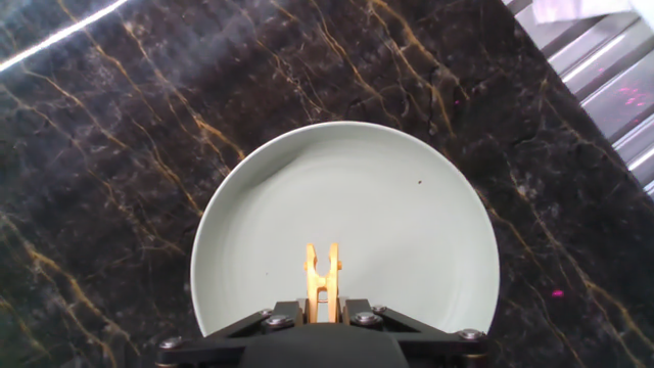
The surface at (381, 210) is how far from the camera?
32.1 centimeters.
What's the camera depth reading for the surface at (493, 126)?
32.5 centimeters.
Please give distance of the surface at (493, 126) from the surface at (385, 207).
9.4 centimeters.
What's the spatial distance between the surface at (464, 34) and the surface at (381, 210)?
13.5 centimeters.
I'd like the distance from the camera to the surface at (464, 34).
32.3 centimeters.
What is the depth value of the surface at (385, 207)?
32.0 centimeters.
